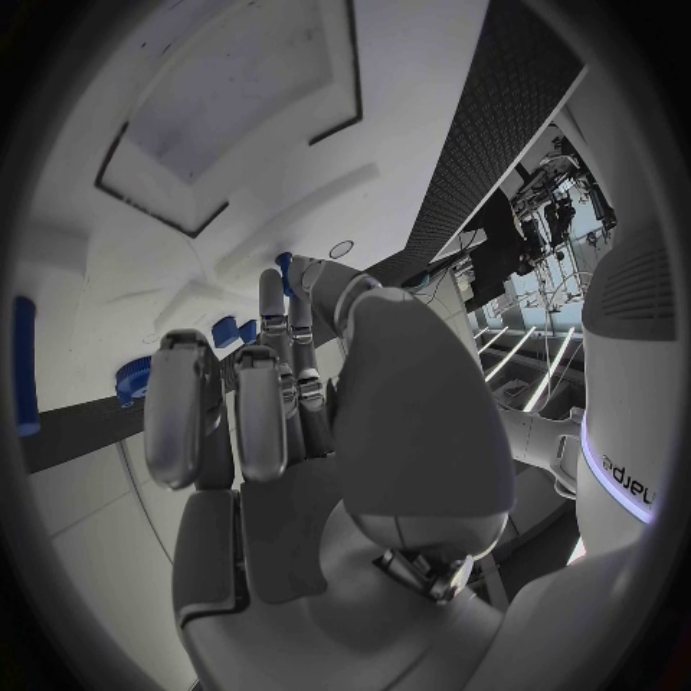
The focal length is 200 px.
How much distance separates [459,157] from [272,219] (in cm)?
14.5

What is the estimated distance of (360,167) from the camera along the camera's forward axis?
85 millimetres

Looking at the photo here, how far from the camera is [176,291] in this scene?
92 millimetres

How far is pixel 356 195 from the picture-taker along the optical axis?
0.343 ft

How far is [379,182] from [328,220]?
0.037 metres

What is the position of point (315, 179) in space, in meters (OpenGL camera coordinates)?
(-0.012, 0.063, -0.079)

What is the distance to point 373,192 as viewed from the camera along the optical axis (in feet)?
0.359

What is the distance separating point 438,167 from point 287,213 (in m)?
0.118

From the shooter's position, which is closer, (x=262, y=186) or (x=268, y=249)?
(x=262, y=186)

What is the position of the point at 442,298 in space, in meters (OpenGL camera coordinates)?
(0.743, 0.271, -1.296)

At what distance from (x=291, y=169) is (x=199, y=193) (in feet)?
0.125

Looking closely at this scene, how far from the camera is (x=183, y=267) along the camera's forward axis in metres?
0.081

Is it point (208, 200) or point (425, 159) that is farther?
point (425, 159)

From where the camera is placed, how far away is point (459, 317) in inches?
51.25

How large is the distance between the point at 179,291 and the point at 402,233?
0.211 m

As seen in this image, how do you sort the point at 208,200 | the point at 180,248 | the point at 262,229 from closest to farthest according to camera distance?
the point at 208,200 → the point at 180,248 → the point at 262,229

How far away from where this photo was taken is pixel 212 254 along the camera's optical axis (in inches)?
3.43

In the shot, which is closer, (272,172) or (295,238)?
(272,172)

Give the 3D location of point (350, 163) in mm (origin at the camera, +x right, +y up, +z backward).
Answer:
(5, 72, -80)

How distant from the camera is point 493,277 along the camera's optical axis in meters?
0.956

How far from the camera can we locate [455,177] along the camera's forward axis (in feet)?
0.435

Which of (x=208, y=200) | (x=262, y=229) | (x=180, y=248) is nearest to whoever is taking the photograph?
(x=208, y=200)

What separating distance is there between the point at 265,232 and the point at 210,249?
0.031 metres
